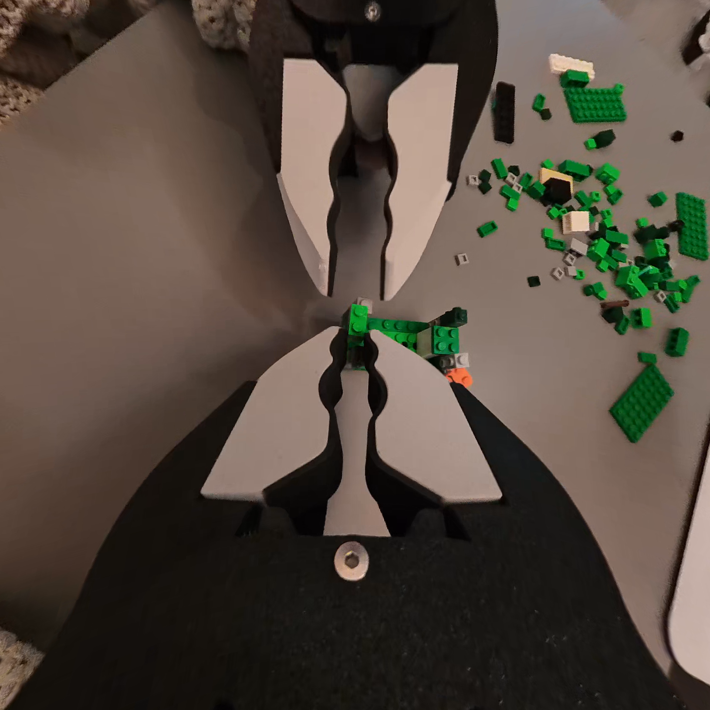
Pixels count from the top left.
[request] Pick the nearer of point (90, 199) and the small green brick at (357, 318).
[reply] the small green brick at (357, 318)
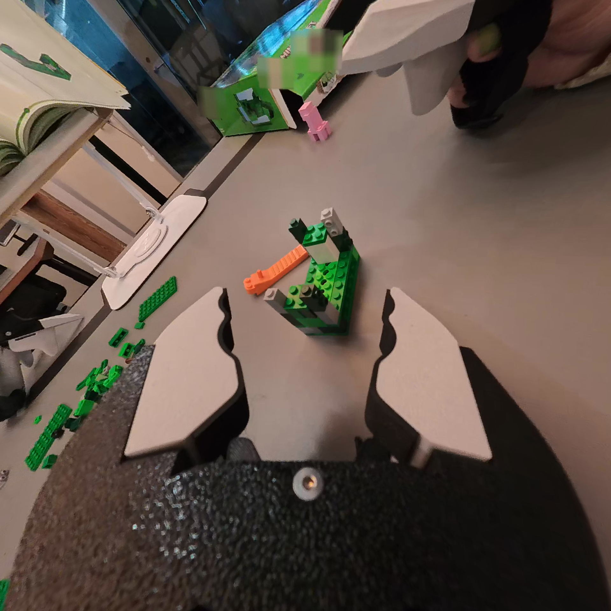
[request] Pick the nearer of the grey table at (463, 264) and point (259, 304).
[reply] the grey table at (463, 264)
